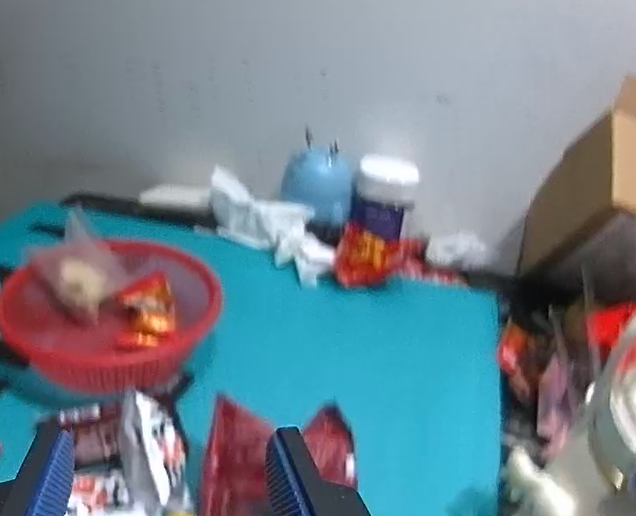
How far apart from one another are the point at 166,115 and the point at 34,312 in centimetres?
34.7

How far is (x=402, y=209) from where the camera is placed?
579 mm

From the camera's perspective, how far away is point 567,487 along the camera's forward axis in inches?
9.12

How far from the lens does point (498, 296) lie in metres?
0.554

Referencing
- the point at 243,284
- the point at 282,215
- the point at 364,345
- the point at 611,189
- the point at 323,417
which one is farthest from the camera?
the point at 282,215

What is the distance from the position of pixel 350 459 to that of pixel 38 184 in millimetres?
686

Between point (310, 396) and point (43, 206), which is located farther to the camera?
point (43, 206)

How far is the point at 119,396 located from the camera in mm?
365

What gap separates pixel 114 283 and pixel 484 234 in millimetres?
436

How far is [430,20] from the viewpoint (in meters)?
0.539

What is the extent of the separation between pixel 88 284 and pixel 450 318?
13.40 inches

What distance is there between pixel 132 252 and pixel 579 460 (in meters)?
0.395

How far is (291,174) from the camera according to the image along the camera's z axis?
58.7cm

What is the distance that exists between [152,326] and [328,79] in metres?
0.354

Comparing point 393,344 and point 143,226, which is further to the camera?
point 143,226

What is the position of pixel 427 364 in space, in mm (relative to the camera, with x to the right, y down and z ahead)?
(97, 88, 438)

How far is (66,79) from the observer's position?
65.1cm

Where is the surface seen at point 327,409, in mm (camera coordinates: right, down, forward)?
(8, 84, 289)

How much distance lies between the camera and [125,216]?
630 millimetres

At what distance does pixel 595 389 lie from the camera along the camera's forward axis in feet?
0.807

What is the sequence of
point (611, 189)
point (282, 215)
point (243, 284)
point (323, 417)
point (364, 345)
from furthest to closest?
point (282, 215) > point (243, 284) > point (364, 345) > point (611, 189) > point (323, 417)

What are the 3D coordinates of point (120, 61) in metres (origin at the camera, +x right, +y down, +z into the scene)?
(-0.246, -0.267, 0.628)
